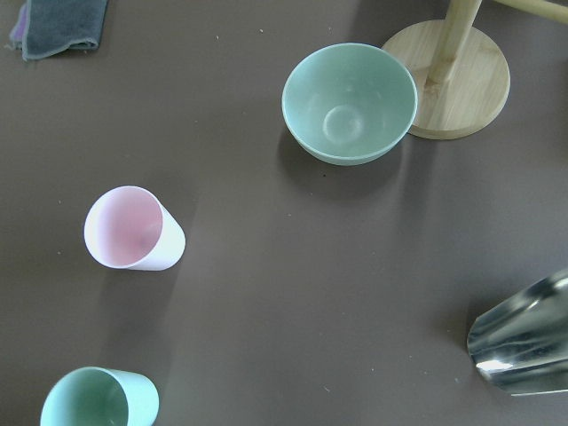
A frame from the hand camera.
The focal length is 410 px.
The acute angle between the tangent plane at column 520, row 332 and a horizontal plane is 17 deg.
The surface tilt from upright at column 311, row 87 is 27 deg.
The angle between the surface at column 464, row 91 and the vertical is 88 deg.
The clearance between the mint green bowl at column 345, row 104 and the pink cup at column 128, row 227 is 14.3 centimetres.
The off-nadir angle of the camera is 19 deg.
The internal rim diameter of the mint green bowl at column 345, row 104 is 12.6 centimetres.
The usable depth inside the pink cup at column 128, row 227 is 8.1 centimetres.
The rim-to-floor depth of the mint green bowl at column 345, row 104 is 4.9 centimetres.
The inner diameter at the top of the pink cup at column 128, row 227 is 7.2 centimetres.
